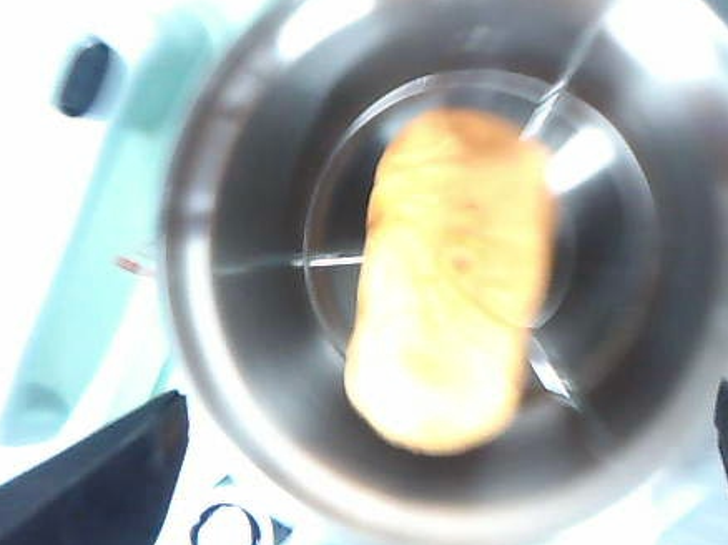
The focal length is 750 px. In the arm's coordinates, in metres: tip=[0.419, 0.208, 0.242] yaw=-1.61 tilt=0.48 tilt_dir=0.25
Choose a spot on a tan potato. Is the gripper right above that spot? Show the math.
Tan potato: pixel (449, 276)
Going straight down, the gripper lands at: (493, 372)
Gap right in the picture ≈ -0.011 m
Gap up in the picture ≈ 0.025 m
Picture right, in the arm's axes = (cos(yaw), sin(yaw)) = (cos(-1.61), sin(-1.61)) = (-0.039, -0.999)
Picture up, in the arm's axes = (-sin(yaw), cos(yaw)) = (0.999, -0.039)
Move = gap right × picture right + gap up × picture up = -0.011 × (-0.039, -0.999) + 0.025 × (0.999, -0.039) = (0.025, 0.010) m
Goal = tip + move = (0.419, 0.208) + (0.025, 0.010) = (0.444, 0.218) m
Distance to move = √(0.025² + 0.010²) = 0.027 m
Lined up (within 0.02 m)? 0.027 ≥ 0.02, so no
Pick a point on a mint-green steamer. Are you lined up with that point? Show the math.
Mint-green steamer: pixel (238, 251)
Going straight down, the gripper lands at: (493, 372)
Gap right in the picture ≈ -0.070 m
Gap up in the picture ≈ 0.031 m
Picture right, in the arm's axes = (cos(yaw), sin(yaw)) = (cos(-1.61), sin(-1.61)) = (-0.039, -0.999)
Picture up, in the arm's axes = (-sin(yaw), cos(yaw)) = (0.999, -0.039)
Move = gap right × picture right + gap up × picture up = -0.070 × (-0.039, -0.999) + 0.031 × (0.999, -0.039) = (0.034, 0.069) m
Goal = tip + move = (0.419, 0.208) + (0.034, 0.069) = (0.453, 0.277) m
Distance to move = √(0.034² + 0.069²) = 0.077 m
Lined up (within 0.02 m)? 0.077 ≥ 0.02, so no
